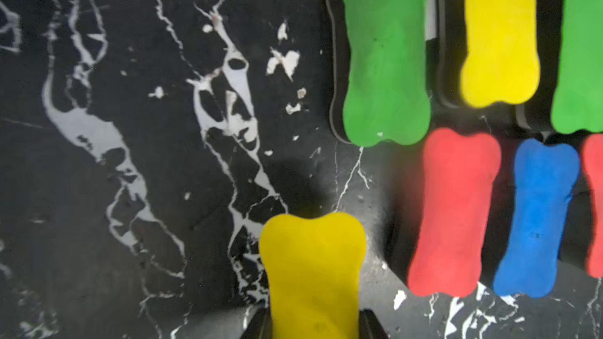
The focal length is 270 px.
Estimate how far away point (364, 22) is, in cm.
10.2
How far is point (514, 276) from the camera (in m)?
0.128
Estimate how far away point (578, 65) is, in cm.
12.0
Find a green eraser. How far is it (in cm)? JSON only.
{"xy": [586, 98], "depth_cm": 12.3}
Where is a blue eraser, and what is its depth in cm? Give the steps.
Position in the image: (546, 168)
Edge pixels: (525, 293), (550, 146)
Size in the image = sqrt((550 - 525)^2 + (293 - 146)^2) = 149 px
Actual size ≈ 6.7 cm
Depth = focal length * actual size / size in the image = 270 * 6.7 / 149 = 12.1 cm
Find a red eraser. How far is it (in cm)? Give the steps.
Position in the image: (460, 162)
Edge pixels: (444, 293), (464, 137)
Size in the image = sqrt((464 - 444)^2 + (293 - 137)^2) = 157 px
Actual size ≈ 6.7 cm
Depth = focal length * actual size / size in the image = 270 * 6.7 / 157 = 11.5 cm
